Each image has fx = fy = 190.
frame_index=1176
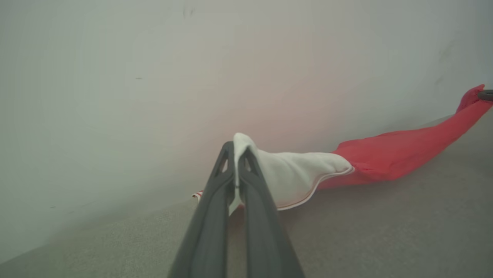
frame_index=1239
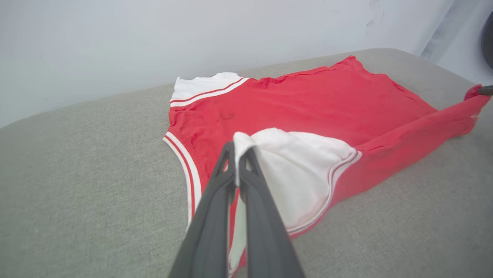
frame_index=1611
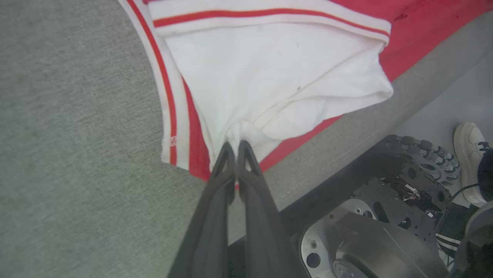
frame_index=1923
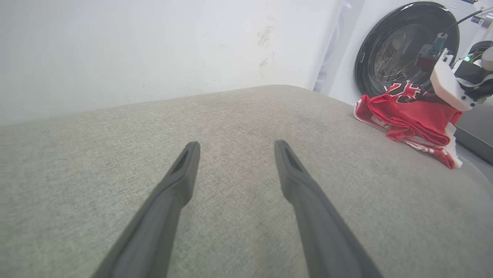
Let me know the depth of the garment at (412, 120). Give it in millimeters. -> approximately 311 mm
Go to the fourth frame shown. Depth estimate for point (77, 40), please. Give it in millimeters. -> approximately 336 mm
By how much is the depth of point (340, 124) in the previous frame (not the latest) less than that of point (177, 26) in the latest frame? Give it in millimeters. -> 294 mm
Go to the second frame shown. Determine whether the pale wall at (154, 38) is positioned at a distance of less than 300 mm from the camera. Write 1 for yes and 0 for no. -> 0
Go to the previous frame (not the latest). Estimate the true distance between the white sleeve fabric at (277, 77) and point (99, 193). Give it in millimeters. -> approximately 128 mm
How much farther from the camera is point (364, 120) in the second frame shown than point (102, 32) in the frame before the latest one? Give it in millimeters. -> 186 mm
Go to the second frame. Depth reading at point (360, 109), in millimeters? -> approximately 316 mm
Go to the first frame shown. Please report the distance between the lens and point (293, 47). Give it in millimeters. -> approximately 362 mm
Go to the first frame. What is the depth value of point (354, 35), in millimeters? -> approximately 377 mm
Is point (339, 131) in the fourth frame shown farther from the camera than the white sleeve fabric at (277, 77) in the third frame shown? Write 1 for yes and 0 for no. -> 1
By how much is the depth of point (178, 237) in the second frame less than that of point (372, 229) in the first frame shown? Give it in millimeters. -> 35 mm
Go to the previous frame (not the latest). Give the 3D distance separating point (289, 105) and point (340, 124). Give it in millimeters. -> approximately 62 mm
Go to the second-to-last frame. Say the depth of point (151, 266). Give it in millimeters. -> approximately 114 mm
